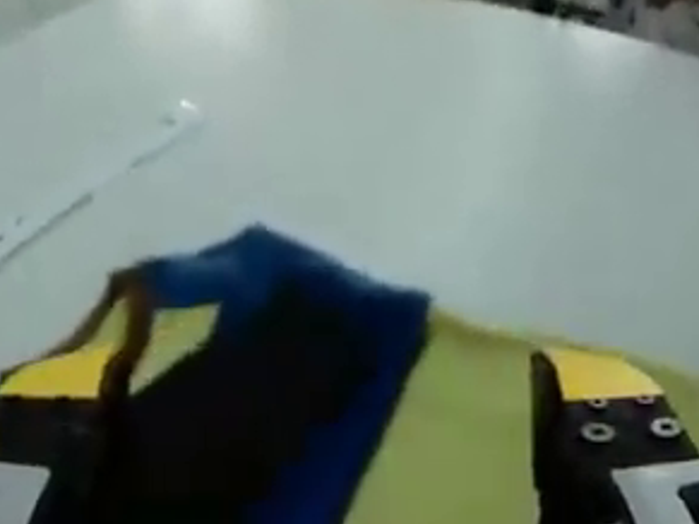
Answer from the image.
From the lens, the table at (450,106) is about 0.507 m away.
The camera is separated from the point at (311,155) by 0.464 m.
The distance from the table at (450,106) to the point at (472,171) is 0.110 m.
